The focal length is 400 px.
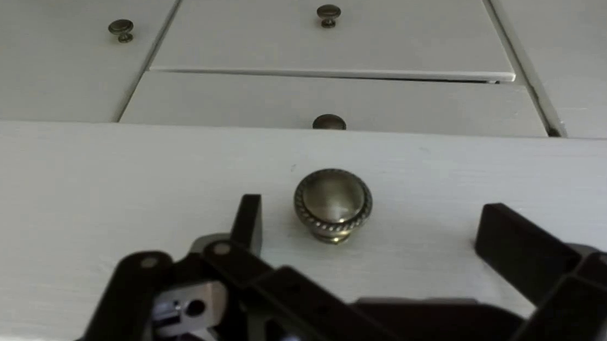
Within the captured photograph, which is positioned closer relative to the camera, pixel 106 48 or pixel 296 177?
pixel 296 177

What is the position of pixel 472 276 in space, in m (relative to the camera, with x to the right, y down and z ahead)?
(0.067, 0.042, 0.161)

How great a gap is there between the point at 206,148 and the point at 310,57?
0.269 meters

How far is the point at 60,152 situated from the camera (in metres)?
0.215

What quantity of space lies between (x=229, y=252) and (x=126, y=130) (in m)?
0.148

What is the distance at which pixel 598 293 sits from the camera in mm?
92

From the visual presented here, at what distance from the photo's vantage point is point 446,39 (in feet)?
1.571

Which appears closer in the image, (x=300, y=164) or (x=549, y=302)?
(x=549, y=302)

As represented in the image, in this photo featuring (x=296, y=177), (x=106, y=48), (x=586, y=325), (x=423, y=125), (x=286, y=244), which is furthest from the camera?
(x=106, y=48)

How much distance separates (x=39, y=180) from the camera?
201mm

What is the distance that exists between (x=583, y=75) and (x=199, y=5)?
1.546 feet

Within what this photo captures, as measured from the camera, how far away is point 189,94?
15.98 inches

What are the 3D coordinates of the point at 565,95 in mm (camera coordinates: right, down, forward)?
(271, -78, 422)

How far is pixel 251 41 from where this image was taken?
0.476 m

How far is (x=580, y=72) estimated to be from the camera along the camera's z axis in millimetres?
447

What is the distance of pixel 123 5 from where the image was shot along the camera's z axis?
547mm

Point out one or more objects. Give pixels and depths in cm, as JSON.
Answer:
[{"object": "drawer", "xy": [106, 197], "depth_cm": 19.2}]

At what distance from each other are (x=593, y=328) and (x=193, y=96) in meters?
0.379
